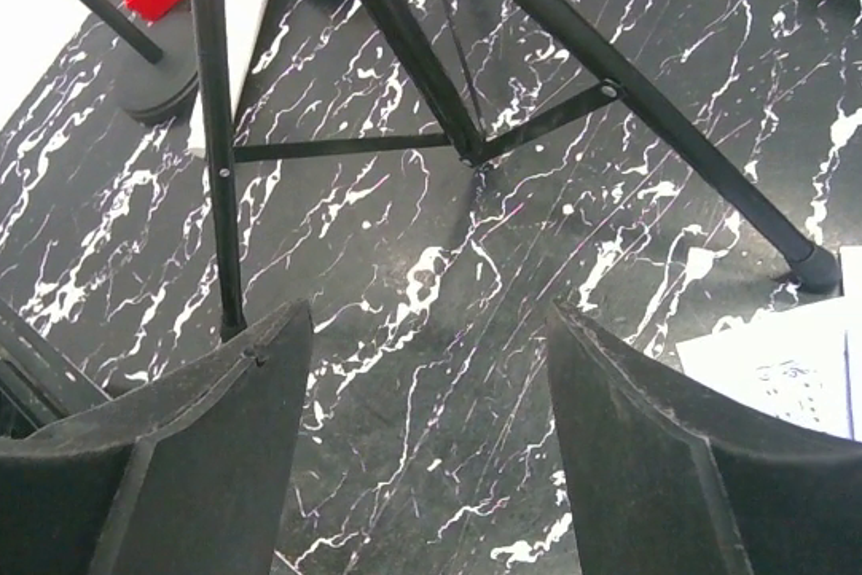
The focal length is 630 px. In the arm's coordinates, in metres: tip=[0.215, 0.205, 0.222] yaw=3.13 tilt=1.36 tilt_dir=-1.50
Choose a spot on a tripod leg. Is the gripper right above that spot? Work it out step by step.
Tripod leg: pixel (816, 266)
Going straight down, the gripper lands at: (580, 447)
Error right in the picture ≈ 0.123 m
Error up in the picture ≈ 0.072 m
Picture right, in the arm's axes = (cos(yaw), sin(yaw)) = (cos(3.13), sin(3.13)) = (-1.000, 0.012)
Picture up, in the arm's axes = (-sin(yaw), cos(yaw)) = (-0.012, -1.000)
Move = error right * picture right + error up * picture up = 0.123 * (-1.000, 0.012) + 0.072 * (-0.012, -1.000) = (-0.124, -0.071) m
Target = tip + move = (0.215, 0.205) + (-0.124, -0.071) = (0.091, 0.134) m
Length of the move = sqrt((-0.124)^2 + (-0.071)^2) = 0.143 m
Lined up (within 0.02 m)? 0.143 >= 0.02, so no
